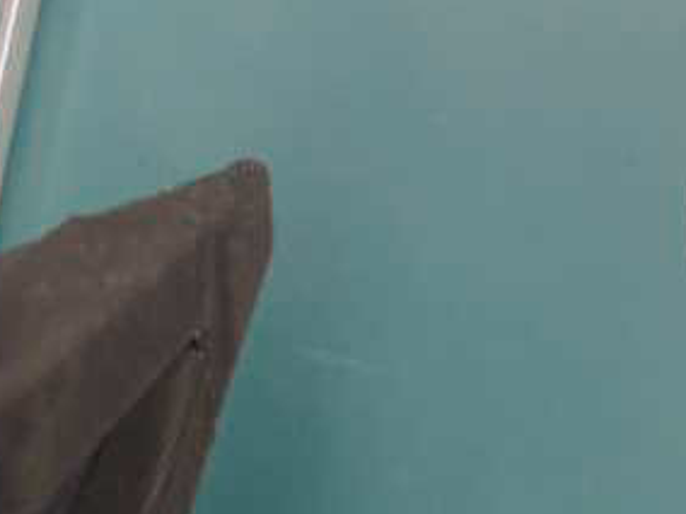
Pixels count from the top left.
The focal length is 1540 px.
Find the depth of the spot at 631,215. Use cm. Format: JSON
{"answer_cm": 24.2}
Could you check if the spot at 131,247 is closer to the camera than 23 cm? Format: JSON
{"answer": true}
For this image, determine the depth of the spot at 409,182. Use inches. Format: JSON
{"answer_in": 9.8}
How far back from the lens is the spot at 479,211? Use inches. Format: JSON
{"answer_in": 9.6}
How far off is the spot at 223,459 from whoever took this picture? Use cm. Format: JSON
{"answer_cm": 23.7}
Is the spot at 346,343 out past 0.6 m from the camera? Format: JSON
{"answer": false}
